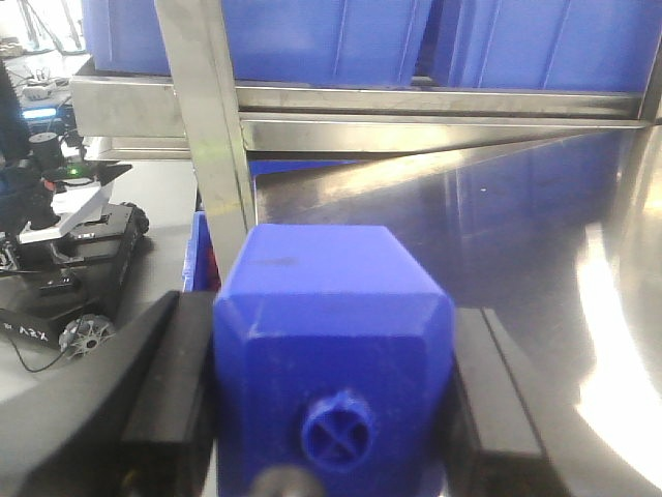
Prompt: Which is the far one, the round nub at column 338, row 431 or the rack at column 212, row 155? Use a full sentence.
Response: Of the round nub at column 338, row 431 and the rack at column 212, row 155, the more distant from the viewpoint is the rack.

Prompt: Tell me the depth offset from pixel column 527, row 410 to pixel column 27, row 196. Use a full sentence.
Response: Subtracting the depth of pixel column 527, row 410 from that of pixel column 27, row 196 gives 43.7 in.

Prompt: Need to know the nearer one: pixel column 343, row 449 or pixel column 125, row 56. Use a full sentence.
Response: Between pixel column 343, row 449 and pixel column 125, row 56, the one that comes first in depth is pixel column 343, row 449.

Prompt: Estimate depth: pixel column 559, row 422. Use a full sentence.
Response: In camera coordinates, pixel column 559, row 422 has a depth of 2.9 in.

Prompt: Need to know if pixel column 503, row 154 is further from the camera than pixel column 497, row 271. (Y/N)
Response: Y.

